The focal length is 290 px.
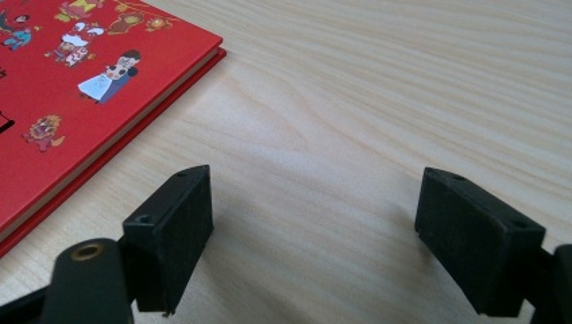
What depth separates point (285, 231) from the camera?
0.336ft

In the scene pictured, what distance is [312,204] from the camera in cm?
10.8

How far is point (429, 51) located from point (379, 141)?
0.065 m

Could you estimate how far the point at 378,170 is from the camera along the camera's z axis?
0.115 meters

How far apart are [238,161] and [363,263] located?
60 mm

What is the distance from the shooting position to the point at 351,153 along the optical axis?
11.9 cm

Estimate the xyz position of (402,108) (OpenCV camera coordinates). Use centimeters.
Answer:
(5.2, -2.4, 13.1)

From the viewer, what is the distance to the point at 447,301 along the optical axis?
9.1 cm

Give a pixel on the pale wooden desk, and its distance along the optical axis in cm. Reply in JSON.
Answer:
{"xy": [378, 87], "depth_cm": 13.7}

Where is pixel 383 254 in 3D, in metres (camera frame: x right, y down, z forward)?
(0.033, 0.031, 0.098)

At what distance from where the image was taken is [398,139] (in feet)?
0.401

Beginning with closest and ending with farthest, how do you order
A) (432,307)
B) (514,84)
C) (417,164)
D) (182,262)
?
1. (182,262)
2. (432,307)
3. (417,164)
4. (514,84)

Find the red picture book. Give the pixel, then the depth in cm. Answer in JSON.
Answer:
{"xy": [81, 95], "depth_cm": 11.9}

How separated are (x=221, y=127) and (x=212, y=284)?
0.205 feet

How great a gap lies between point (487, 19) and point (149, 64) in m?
0.181

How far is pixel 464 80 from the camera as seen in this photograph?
139mm

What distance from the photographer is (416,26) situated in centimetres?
16.0

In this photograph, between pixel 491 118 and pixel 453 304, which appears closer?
pixel 453 304

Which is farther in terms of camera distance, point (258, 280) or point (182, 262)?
point (258, 280)
